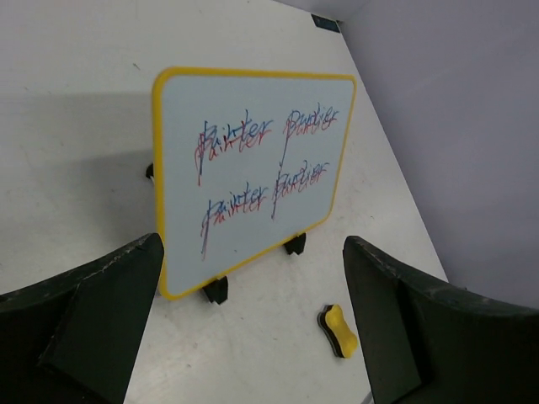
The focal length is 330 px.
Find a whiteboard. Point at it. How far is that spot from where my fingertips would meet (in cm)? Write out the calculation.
Where the fingertips would meet: at (251, 242), depth ≈ 14.9 cm
Whiteboard: at (249, 142), depth ≈ 32.2 cm
Forward = object depth − fingertip depth = 32.2 − 14.9 = 17.3 cm
Right of the fingertips ≈ -0.8 cm
Down from the fingertips ≈ -7.8 cm
Distance = √(forward² + right² + down²) = √(17.3² + (-0.8)² + (-7.8)²) = 19.0 cm
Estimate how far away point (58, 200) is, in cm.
30.2
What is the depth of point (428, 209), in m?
0.82
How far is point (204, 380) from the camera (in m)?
0.34
